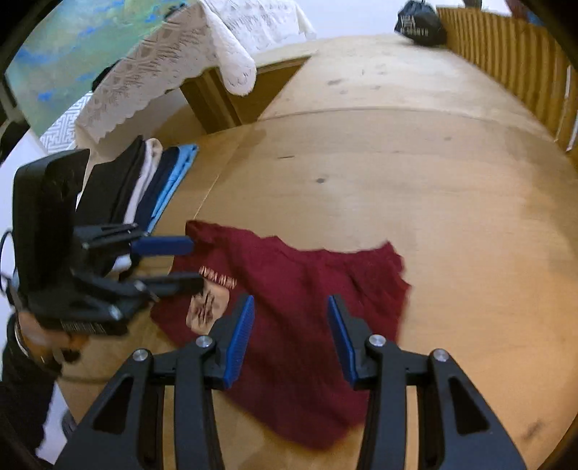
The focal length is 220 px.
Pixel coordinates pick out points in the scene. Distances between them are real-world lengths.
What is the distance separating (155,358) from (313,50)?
627mm

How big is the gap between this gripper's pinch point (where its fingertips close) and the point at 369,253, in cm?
5.8

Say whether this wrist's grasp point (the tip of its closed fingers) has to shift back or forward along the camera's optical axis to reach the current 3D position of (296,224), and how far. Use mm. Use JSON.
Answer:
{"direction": "forward", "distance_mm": 37}

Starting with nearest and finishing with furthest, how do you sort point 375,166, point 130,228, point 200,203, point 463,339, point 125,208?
point 463,339
point 130,228
point 375,166
point 200,203
point 125,208

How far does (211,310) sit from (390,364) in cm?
12.8

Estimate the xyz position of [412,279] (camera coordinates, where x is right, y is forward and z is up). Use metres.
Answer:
(0.078, 0.124, -0.025)

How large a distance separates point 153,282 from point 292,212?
0.369 ft

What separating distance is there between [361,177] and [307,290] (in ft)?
0.333

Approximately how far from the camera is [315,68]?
1.054 feet

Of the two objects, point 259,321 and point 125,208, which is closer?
point 259,321

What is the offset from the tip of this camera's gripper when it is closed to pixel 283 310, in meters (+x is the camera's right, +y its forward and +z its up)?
(-0.005, 0.004, -0.007)

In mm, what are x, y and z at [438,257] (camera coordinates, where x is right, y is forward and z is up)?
(99, 124, -12)

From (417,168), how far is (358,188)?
58mm

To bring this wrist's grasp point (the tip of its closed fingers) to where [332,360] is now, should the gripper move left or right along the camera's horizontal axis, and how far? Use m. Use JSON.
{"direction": "right", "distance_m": 0.024}

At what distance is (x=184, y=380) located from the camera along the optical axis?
0.053 meters

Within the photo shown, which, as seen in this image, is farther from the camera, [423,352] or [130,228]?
[130,228]

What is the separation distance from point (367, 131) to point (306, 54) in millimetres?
379

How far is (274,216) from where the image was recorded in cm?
17.5

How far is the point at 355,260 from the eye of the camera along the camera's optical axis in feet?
0.452

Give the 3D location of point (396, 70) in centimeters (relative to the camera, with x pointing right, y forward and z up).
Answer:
(18.2, 26.2, 28.7)

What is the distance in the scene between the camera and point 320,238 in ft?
0.511

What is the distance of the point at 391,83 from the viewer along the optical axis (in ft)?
0.789

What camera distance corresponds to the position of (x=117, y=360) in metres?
0.150

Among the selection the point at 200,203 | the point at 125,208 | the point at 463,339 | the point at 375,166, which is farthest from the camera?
the point at 125,208

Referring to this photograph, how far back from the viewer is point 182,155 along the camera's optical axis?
277mm

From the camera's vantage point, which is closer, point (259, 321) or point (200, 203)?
point (259, 321)

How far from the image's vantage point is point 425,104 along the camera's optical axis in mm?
201
